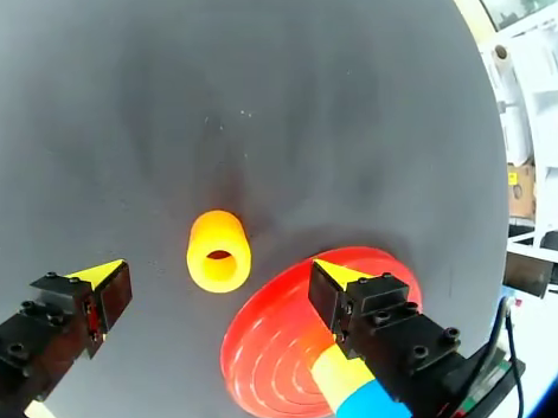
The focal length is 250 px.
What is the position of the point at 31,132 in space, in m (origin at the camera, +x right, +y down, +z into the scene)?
(-0.172, -0.049, 0.105)

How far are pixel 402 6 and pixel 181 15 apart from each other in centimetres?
21.2

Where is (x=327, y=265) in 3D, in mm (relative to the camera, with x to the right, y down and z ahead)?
(21, 25, 106)

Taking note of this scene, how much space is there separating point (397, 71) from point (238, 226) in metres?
0.176

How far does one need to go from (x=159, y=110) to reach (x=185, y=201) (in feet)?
0.192

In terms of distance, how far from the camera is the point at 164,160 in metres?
0.135

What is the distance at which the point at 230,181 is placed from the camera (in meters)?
0.147

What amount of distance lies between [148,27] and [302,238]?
17.7cm

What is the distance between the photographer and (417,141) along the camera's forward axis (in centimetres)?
18.0

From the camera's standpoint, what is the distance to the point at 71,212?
0.123 meters

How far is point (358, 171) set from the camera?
6.61 inches

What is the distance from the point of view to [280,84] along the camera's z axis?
0.147 m

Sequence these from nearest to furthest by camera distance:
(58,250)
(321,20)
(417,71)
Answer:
1. (58,250)
2. (321,20)
3. (417,71)

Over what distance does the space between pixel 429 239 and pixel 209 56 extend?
229 millimetres

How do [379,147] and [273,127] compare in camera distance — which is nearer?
[273,127]

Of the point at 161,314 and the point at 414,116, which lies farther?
the point at 414,116

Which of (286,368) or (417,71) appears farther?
(417,71)

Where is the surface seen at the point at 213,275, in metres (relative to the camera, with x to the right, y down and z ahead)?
(-0.027, 0.029, 0.101)

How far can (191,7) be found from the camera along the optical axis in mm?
123

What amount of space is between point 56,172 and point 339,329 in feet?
0.603

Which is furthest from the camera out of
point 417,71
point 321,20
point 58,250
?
point 417,71

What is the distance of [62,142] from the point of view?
114 millimetres

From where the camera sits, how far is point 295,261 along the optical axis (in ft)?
0.539
